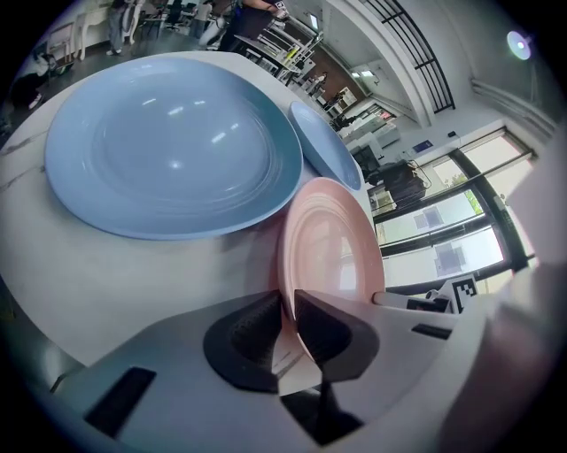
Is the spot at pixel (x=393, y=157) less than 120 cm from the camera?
nope

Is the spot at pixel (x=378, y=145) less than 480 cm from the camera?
yep

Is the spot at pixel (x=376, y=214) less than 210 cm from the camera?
nope

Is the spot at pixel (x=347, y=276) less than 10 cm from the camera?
nope

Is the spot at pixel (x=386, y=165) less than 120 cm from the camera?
nope

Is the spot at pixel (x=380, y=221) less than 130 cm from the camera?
nope

